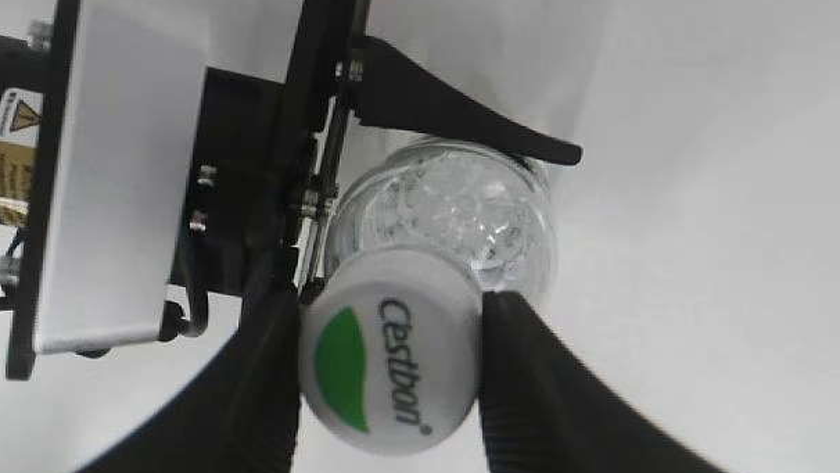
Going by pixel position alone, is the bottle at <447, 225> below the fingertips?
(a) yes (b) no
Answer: (b) no
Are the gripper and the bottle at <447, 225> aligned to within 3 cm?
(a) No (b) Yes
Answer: (b) Yes
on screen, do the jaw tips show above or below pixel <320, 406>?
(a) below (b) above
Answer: (b) above
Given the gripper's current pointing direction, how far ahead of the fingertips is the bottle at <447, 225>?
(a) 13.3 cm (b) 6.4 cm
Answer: (b) 6.4 cm
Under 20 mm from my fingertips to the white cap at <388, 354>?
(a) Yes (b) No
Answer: (a) Yes
